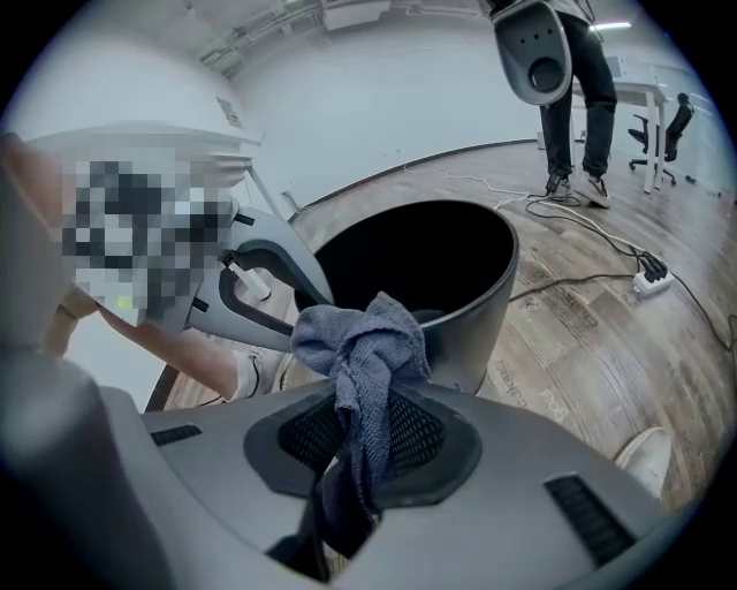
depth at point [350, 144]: 100 inches
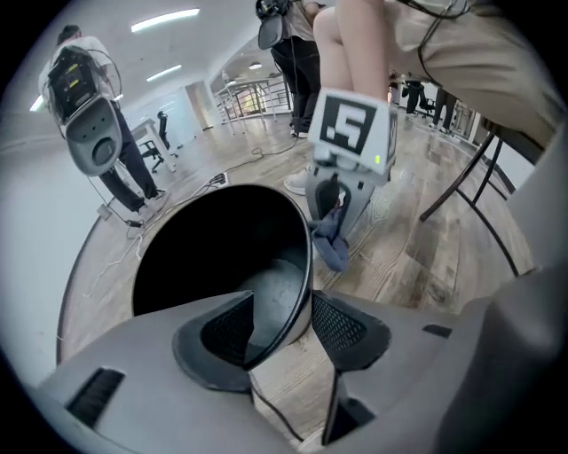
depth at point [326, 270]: 13 inches
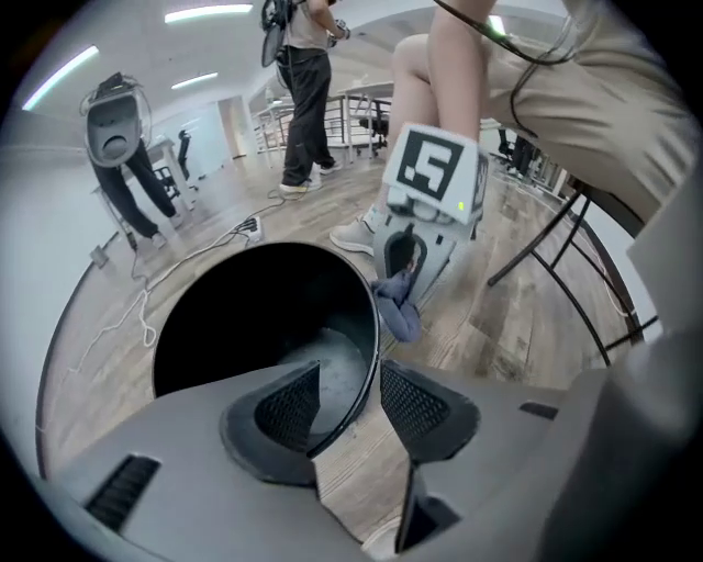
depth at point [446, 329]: 14 inches
